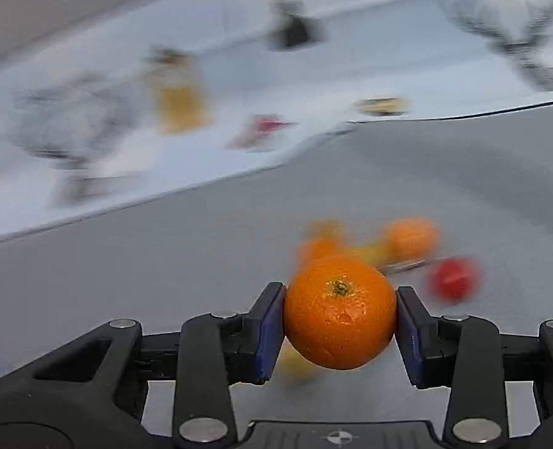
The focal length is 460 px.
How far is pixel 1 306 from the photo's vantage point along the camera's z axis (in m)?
0.397

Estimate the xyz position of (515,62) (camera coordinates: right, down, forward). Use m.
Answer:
(0.305, -0.208, 0.516)

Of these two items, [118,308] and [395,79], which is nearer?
[118,308]

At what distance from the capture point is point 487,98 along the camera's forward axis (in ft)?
1.558

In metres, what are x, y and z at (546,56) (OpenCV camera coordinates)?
(0.354, -0.221, 0.512)

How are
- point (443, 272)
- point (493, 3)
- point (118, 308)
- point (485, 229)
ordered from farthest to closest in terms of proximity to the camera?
point (493, 3) > point (118, 308) > point (485, 229) > point (443, 272)

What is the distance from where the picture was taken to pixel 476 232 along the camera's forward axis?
322mm

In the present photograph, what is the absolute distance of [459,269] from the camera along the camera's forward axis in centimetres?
28.1

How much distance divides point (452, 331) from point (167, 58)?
540mm

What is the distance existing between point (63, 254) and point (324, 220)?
27.3cm

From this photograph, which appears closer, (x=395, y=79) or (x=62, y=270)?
(x=62, y=270)

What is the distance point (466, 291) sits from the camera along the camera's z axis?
0.911 ft

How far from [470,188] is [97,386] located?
35.2 cm

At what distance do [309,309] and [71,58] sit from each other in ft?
1.835

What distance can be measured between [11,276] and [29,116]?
255 mm

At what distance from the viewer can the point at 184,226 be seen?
16.85 inches

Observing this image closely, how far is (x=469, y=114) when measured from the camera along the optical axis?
458mm

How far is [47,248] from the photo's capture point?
1.498 ft

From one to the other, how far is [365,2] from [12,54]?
0.478m

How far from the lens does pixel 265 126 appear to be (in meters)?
0.532

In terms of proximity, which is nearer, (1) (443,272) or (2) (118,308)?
(1) (443,272)

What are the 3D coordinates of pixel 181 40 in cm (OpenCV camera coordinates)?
(-12.4, -22.5, 54.0)

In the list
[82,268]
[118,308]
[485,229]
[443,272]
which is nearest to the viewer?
[443,272]
